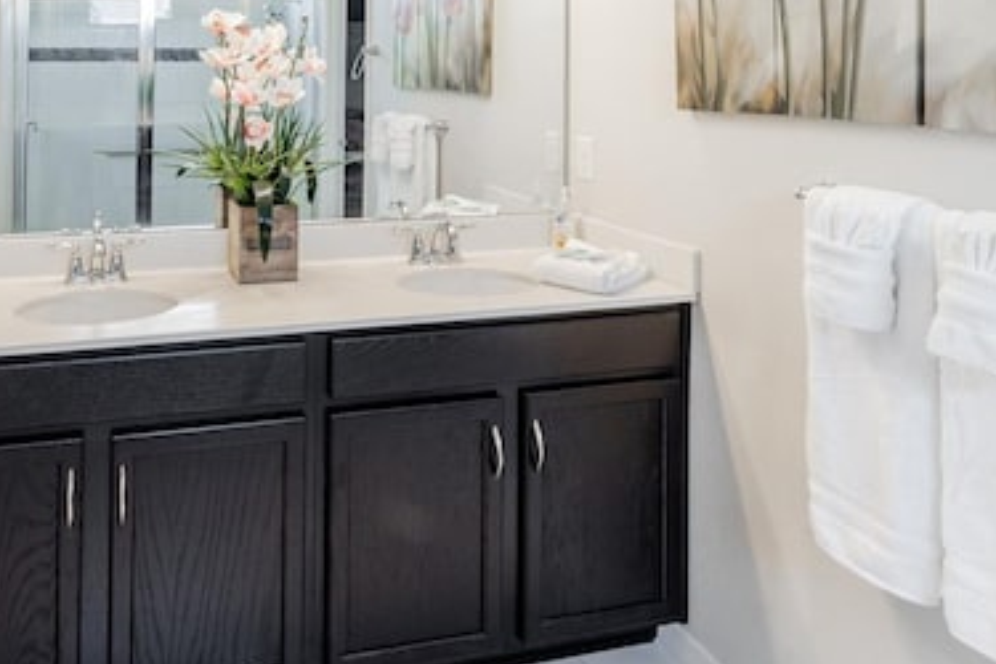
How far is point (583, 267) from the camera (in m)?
2.303
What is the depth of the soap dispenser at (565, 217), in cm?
273.6
